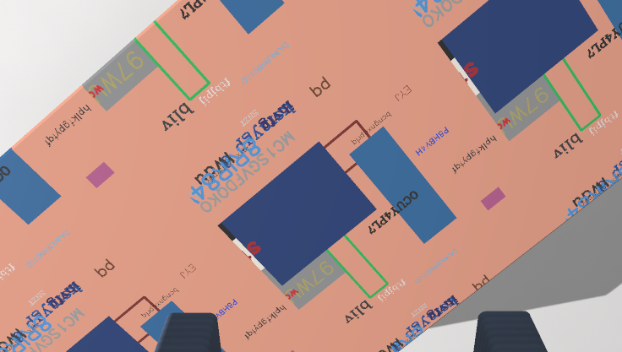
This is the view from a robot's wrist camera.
the box seen at (310, 164) depth (metres): 0.173
the spot at (73, 109) depth (metres): 0.161
the spot at (426, 208) depth (metres): 0.181
the spot at (411, 23) depth (metres): 0.164
the spot at (208, 152) depth (metres): 0.168
the spot at (144, 280) depth (metres): 0.177
